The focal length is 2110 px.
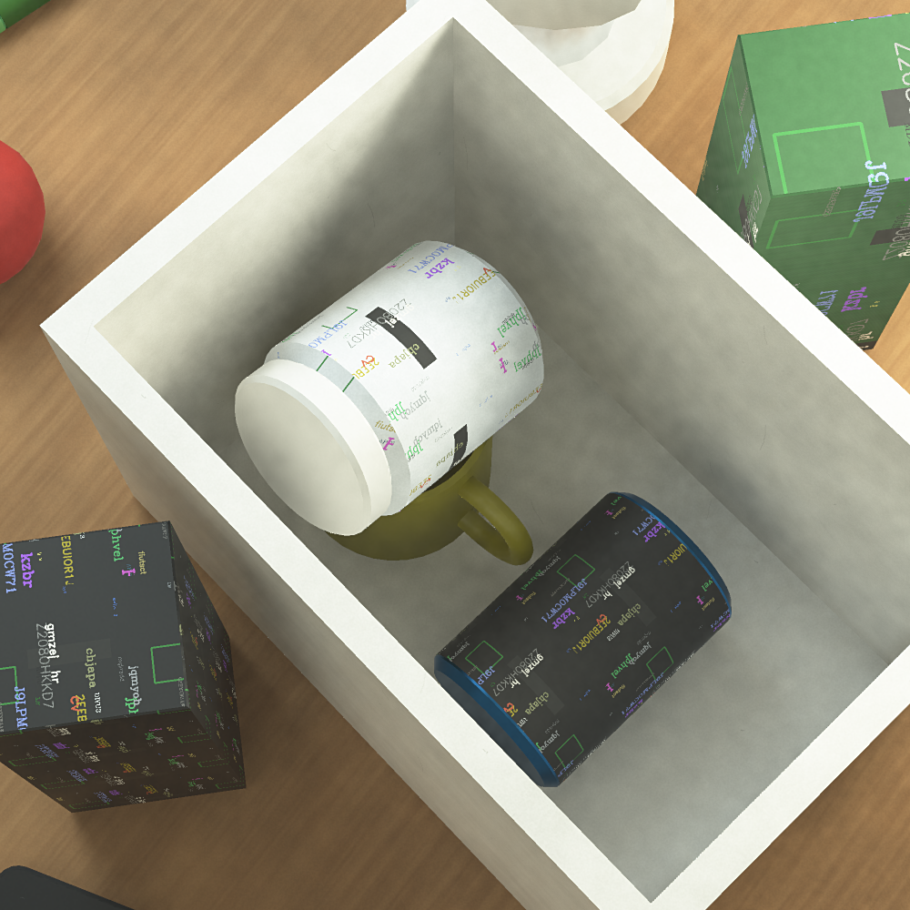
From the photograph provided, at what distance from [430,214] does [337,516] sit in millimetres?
182

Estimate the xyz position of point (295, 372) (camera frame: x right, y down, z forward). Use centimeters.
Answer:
(-5.8, -3.0, 77.1)

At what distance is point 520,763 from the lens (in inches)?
34.41

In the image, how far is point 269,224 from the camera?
788 mm

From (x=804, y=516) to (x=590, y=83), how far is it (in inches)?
9.24

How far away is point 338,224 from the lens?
0.842 metres

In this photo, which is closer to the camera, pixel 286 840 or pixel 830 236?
pixel 830 236

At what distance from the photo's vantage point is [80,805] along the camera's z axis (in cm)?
89.0

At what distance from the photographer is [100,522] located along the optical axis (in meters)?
0.943

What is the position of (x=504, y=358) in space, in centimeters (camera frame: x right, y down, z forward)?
(1.9, -3.7, 79.9)

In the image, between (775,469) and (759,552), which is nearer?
(775,469)

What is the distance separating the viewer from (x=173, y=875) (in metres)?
0.898

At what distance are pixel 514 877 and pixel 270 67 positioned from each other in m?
0.409

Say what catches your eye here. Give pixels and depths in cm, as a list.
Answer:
- jar (389, 387): 77.0 cm

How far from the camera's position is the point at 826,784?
2.261 ft

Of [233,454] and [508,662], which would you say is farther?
[233,454]

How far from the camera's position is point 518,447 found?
0.949 m

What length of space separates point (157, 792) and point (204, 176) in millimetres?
293
